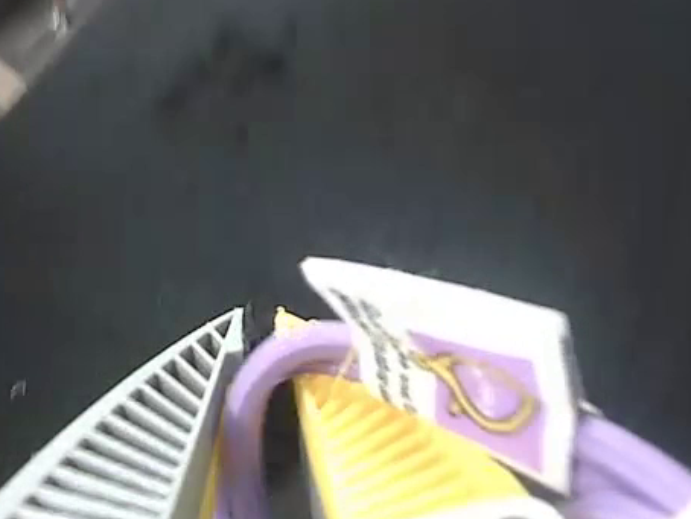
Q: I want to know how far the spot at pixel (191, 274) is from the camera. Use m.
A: approximately 0.370 metres
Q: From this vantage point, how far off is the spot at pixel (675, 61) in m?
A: approximately 0.375 metres
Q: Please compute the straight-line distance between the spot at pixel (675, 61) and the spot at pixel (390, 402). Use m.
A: approximately 0.344 metres
